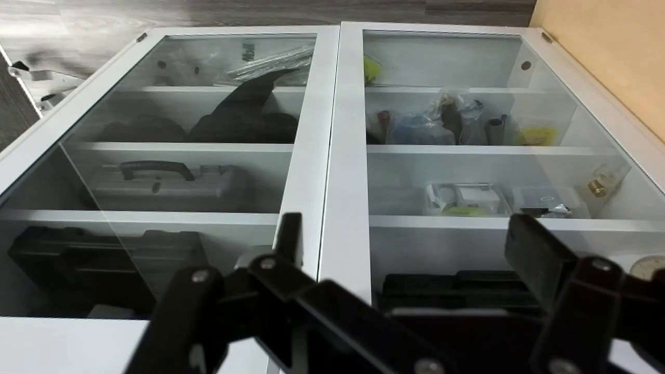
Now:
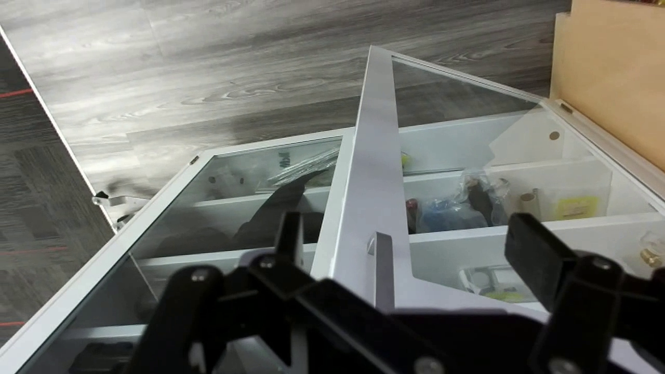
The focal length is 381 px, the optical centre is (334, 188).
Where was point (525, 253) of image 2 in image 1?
on the gripper
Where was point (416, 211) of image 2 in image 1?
[388, 124]
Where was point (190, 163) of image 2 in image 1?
[136, 40]
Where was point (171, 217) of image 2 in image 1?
[113, 101]
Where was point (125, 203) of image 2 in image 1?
[51, 80]
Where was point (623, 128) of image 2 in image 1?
[600, 64]
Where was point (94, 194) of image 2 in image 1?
[10, 64]
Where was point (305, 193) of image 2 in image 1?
[274, 91]
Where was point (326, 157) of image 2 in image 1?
[296, 55]
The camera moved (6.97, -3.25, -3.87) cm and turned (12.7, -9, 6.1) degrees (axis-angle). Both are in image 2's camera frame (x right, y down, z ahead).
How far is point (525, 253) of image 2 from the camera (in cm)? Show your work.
In image 1: it moves with the camera, so can't triangulate
Depth by eye: about 14.5 cm
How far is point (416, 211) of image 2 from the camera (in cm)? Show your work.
In image 1: (388, 124)
Lens distortion: small
With the camera's turn undone = (388, 124) rotated by (-12.7, 9, -6.1) degrees = (447, 200)
Parallax in x = 447 - 416 = 31 px
Pixels from centre = 447 - 334 = 113 px
Depth = (focal length * move right - pixels from centre * move ahead) / parallax = (381 * 6.97 - 113 * (-3.87)) / 31 = (2655.57 - (-437.31)) / 31 = 3092.88 / 31 = 99.8 cm
